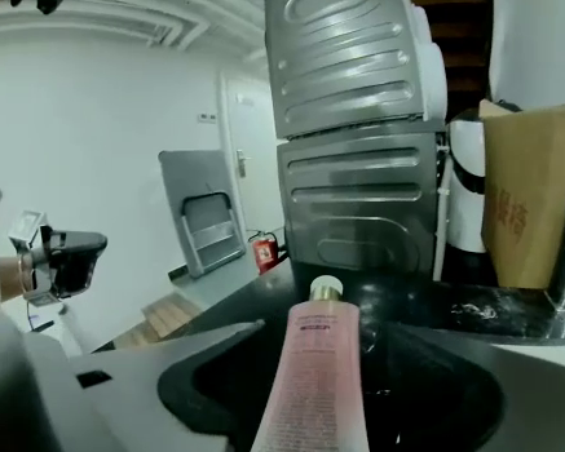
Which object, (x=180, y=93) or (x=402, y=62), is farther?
(x=180, y=93)

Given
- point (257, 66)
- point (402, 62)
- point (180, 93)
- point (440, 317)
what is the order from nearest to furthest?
point (440, 317) < point (402, 62) < point (180, 93) < point (257, 66)

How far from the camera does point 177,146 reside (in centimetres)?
176.5

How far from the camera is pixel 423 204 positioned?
0.419 meters

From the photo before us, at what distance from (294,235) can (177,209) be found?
129.4cm

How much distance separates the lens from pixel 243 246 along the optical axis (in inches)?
84.35

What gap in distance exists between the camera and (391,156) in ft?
1.439

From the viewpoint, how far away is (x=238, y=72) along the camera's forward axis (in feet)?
7.098

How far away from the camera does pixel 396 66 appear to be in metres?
0.358

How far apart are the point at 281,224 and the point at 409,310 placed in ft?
9.185

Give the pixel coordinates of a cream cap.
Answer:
[326,284]

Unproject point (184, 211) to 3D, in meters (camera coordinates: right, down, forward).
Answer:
(-0.846, -0.127, 1.649)

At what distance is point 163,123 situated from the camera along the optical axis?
1.624m

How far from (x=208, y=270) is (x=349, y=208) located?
63.48 inches

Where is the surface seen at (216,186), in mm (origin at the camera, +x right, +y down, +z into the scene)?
(-643, -378, 1888)

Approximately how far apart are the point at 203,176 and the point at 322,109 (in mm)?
1525

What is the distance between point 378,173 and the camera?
1.550 ft

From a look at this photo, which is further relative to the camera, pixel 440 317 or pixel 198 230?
pixel 198 230
